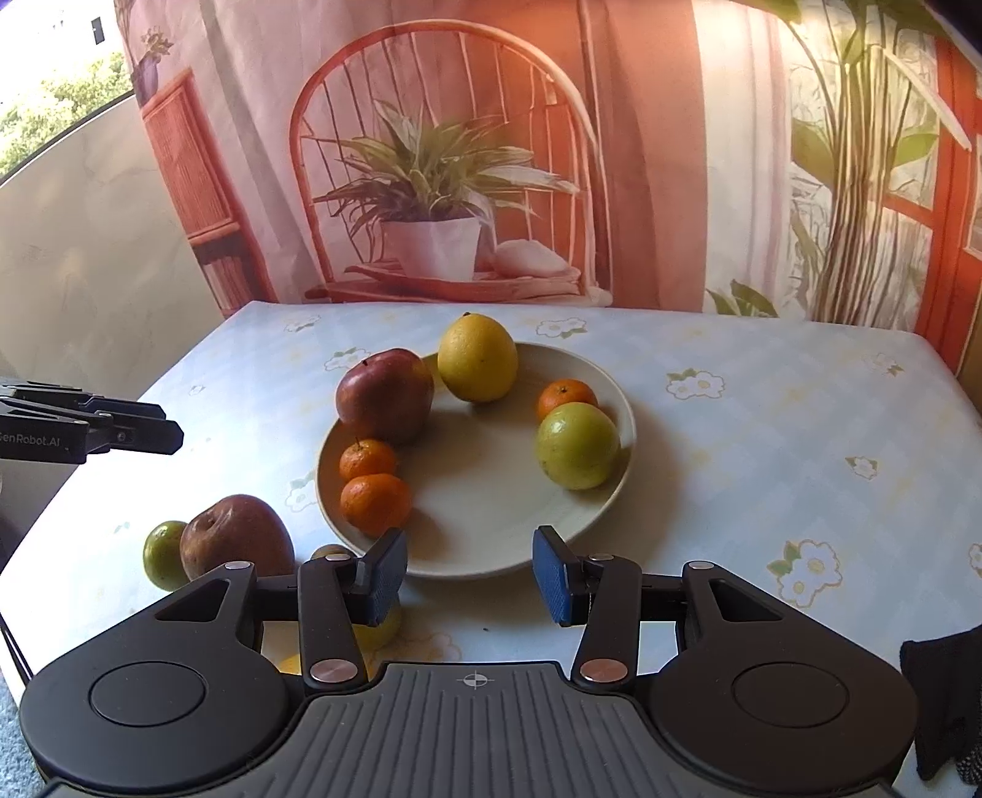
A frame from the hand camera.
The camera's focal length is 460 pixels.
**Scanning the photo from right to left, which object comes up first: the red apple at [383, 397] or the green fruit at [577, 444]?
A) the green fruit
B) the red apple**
A

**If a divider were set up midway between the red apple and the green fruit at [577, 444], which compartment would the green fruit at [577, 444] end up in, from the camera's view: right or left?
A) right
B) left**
A

